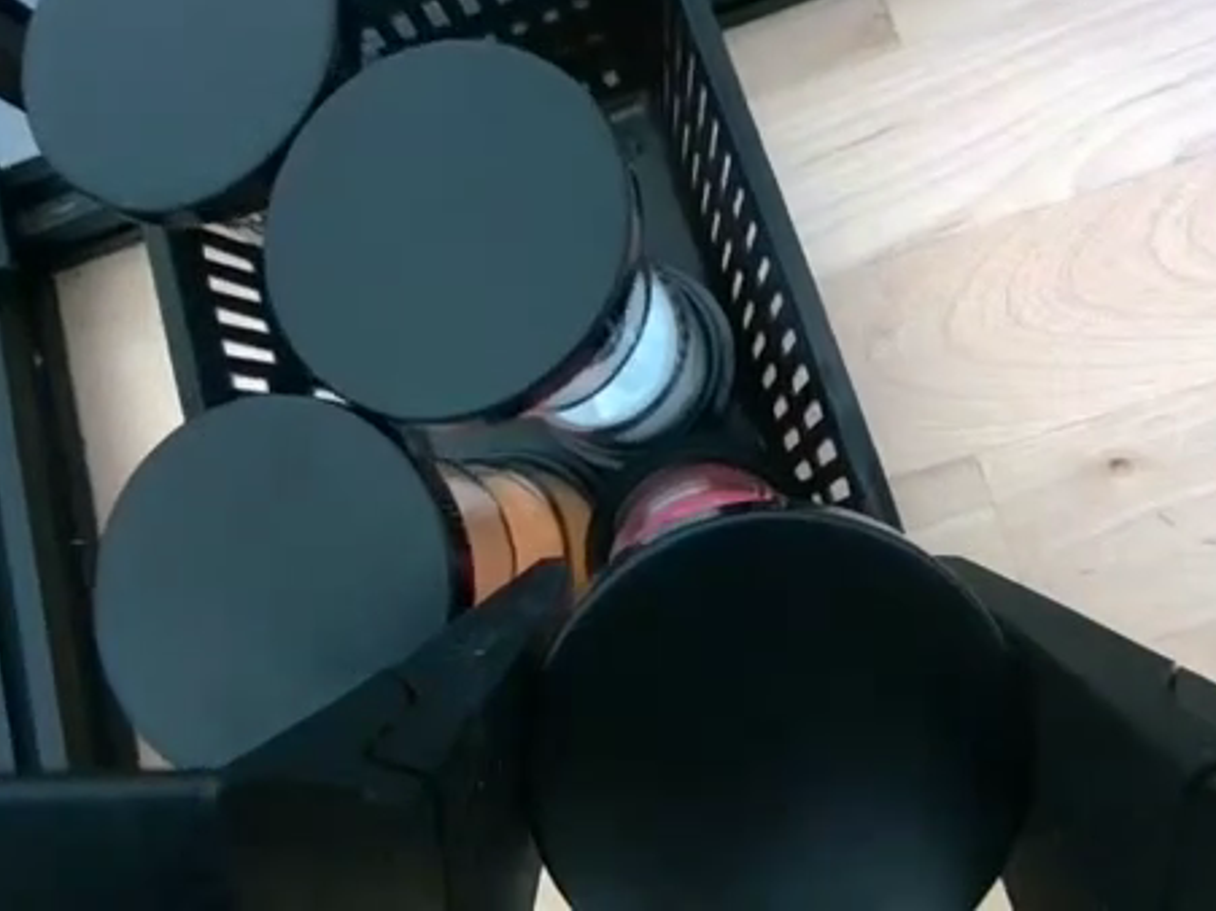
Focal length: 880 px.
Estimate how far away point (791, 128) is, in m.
0.202
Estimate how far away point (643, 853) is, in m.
0.078
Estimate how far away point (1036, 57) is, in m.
0.196
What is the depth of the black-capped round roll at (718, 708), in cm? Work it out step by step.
Real size ≈ 4.4 cm
Edges: (540, 708), (1025, 708)
Size in pixels = 1025 - 540 = 485 px
Depth = focal length * real size / size in pixels = 880 * 4.4 / 485 = 8.0 cm
